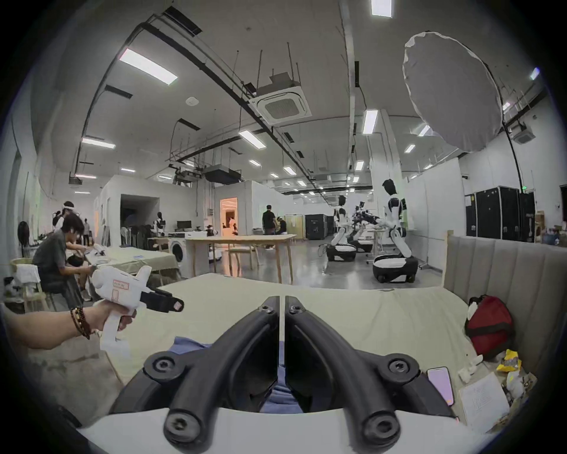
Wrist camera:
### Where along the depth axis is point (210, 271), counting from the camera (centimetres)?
322.1 centimetres

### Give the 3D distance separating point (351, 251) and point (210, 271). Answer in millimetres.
3155 millimetres

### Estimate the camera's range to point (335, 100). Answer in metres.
4.500 metres

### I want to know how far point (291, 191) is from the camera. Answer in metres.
9.016 metres

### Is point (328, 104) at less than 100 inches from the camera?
Nope

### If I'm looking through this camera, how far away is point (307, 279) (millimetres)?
2792 millimetres

